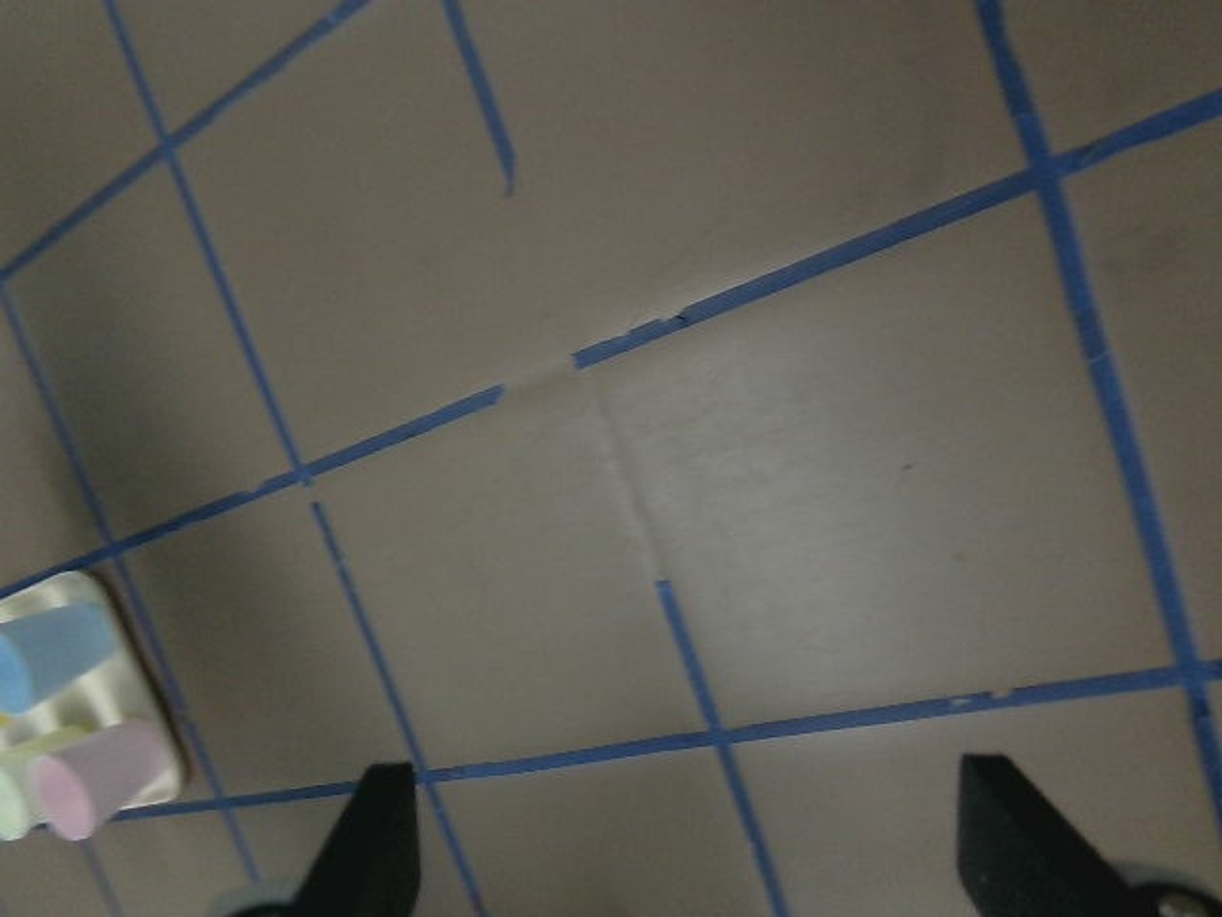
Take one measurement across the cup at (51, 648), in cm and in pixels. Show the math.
True size ≈ 6.6 cm
Endpoints: (41, 611), (62, 689)
Size in pixels = √((62 - 41)² + (689 - 611)²) = 81 px
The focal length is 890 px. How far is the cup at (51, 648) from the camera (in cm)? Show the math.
Distance = focal length × true size / size in pixels = 890 × 6.6 / 81 = 72.5 cm
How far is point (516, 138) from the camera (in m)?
0.485
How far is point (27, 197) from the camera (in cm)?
66.9
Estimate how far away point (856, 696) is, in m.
0.487
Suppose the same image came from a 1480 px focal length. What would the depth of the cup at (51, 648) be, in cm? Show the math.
Distance = focal length × true size / size in pixels = 1480 × 6.6 / 81 = 120.6 cm
